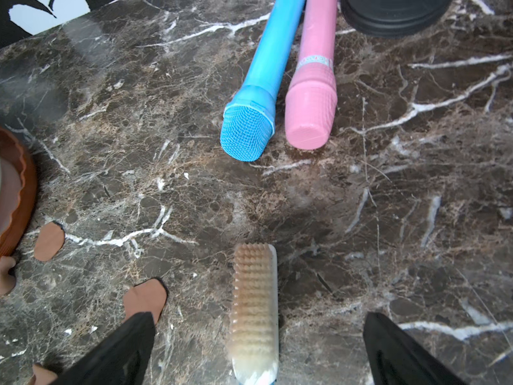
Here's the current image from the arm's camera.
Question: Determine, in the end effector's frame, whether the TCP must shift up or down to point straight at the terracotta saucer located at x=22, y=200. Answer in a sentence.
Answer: For pointing at the terracotta saucer located at x=22, y=200, the required vertical shift in the gripper's own frame is down.

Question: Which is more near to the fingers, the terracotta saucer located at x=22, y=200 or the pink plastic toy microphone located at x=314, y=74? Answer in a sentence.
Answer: That's the pink plastic toy microphone.

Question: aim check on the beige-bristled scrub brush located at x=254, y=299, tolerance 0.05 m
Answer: No

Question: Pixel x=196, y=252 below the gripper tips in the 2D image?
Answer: No.

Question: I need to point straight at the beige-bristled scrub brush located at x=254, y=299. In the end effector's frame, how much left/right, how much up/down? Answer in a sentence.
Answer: It's 0.002 m to the left and 0.066 m down.

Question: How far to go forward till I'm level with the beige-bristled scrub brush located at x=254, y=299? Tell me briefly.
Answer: The beige-bristled scrub brush located at x=254, y=299: 0.065 m.

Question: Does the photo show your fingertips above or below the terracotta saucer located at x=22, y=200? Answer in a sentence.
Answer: The fingertips appear below the terracotta saucer located at x=22, y=200 in the photo.

